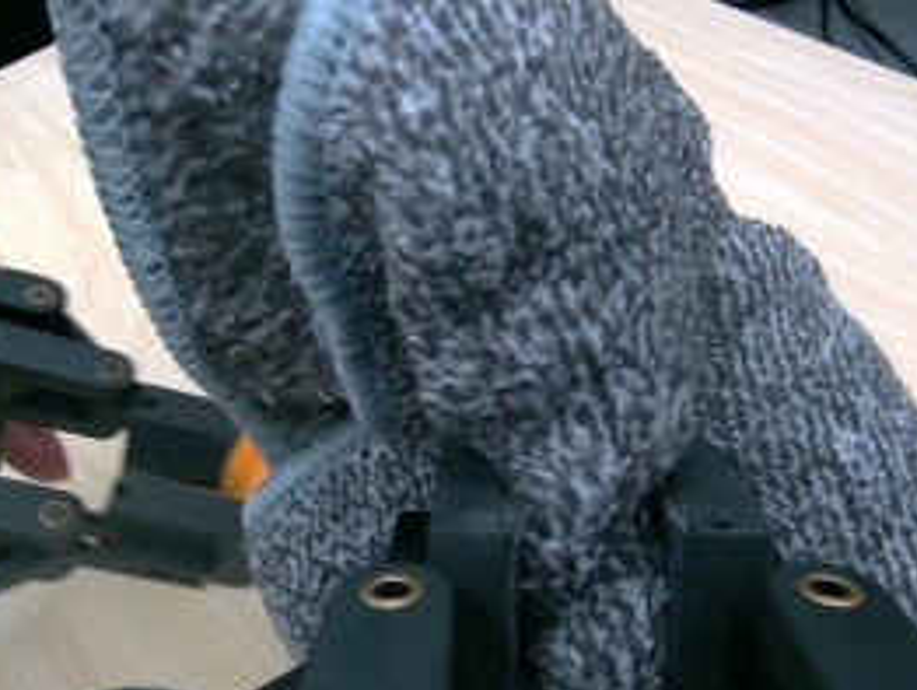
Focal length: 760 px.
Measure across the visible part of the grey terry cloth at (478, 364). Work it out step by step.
Physical span ≈ 7.1 cm
Endpoints: (246, 537), (715, 188)
Apparent span = sqrt((715 - 246)^2 + (537 - 188)^2) = 585 px
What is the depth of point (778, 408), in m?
0.092
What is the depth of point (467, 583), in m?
0.073
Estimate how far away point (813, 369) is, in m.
0.094
